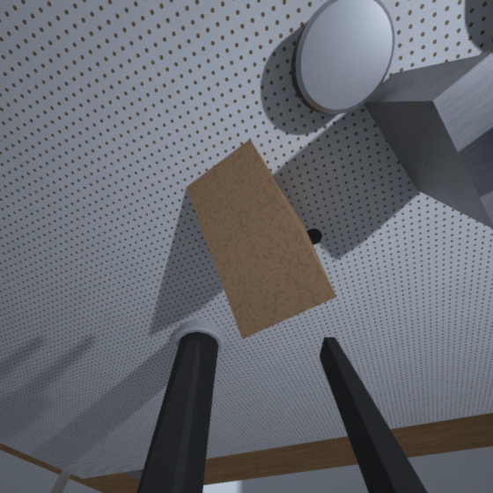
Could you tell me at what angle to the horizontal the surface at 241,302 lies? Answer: 49°.
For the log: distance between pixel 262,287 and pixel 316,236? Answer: 14.3 cm.
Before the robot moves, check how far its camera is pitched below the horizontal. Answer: 59°.
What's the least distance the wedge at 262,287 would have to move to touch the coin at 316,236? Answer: 1.5 cm.
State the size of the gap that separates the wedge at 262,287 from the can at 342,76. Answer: 6.4 cm.
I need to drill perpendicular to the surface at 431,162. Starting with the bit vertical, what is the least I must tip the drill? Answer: 90°.
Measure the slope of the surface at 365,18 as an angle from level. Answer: 0°.
